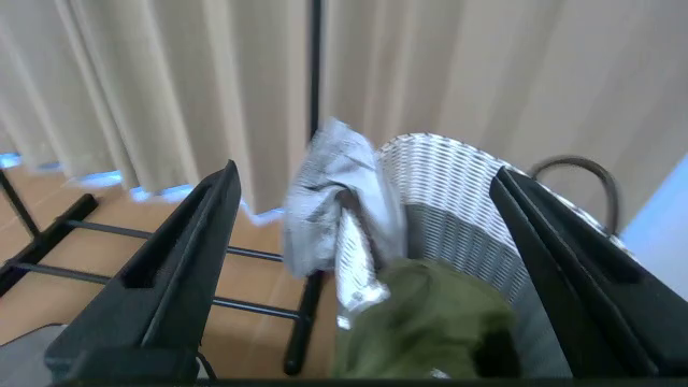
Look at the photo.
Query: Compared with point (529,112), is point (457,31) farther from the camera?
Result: no
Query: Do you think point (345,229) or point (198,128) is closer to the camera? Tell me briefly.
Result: point (345,229)
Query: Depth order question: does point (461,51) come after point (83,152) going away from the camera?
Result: no
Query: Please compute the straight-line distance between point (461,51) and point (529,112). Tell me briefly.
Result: It comes to 8.9 in.
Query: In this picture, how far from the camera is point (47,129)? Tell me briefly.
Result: Around 36.2 in.
